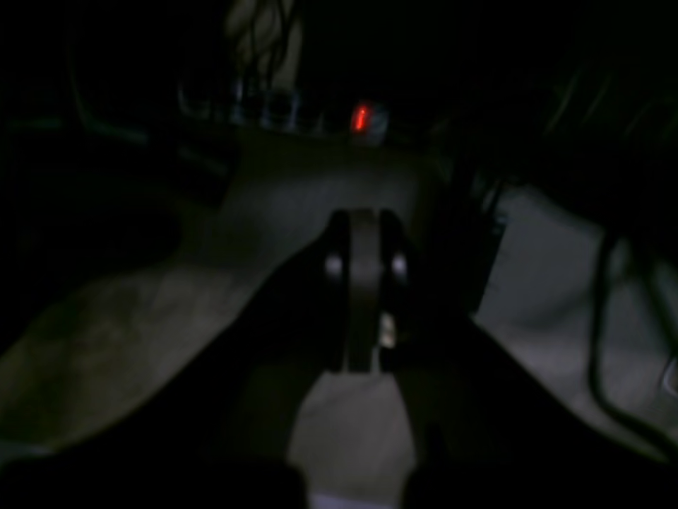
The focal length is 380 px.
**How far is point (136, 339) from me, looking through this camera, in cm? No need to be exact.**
31 cm or so.

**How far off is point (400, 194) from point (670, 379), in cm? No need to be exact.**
Straight line: 26 cm.

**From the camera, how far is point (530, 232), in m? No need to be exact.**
Roughly 0.25 m.

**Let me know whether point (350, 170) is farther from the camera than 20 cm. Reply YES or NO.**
YES.

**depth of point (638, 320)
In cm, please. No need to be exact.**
Somewhere near 27 cm.

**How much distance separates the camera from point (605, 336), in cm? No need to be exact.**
Looks like 28 cm.

